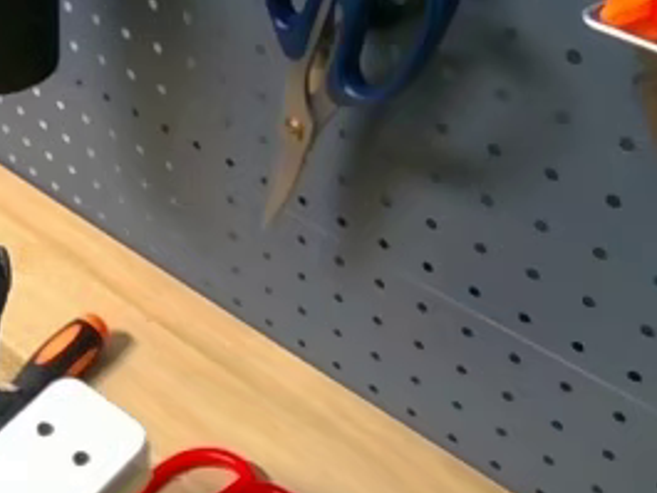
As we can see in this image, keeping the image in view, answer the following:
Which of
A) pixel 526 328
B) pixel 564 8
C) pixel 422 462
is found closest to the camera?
pixel 564 8

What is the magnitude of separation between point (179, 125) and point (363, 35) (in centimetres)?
18.5

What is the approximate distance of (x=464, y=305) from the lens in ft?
1.45

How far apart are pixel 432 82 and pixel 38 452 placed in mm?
197

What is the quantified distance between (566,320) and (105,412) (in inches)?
7.33

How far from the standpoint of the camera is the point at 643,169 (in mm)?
335

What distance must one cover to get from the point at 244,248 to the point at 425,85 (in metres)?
0.19

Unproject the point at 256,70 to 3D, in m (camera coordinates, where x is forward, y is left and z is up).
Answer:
(0.442, 0.033, 0.081)

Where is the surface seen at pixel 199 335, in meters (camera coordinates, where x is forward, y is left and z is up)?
(0.558, 0.074, -0.050)

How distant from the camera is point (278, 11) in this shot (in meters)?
0.36

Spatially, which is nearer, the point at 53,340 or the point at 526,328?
the point at 526,328

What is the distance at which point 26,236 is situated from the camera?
621 millimetres

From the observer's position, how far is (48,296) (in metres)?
0.58

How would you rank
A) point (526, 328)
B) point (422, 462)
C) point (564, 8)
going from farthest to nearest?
point (422, 462) > point (526, 328) > point (564, 8)

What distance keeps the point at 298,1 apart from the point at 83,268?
284 mm

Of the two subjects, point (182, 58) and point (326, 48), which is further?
point (182, 58)

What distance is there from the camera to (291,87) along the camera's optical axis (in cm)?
38.3

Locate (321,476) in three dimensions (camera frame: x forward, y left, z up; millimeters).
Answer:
(487, 4, -112)

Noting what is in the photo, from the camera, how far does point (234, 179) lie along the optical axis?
50.6cm

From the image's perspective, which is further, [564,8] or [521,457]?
[521,457]

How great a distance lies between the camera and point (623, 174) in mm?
342

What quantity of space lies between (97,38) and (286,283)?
16.6 centimetres

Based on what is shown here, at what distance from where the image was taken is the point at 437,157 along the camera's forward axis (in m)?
0.40
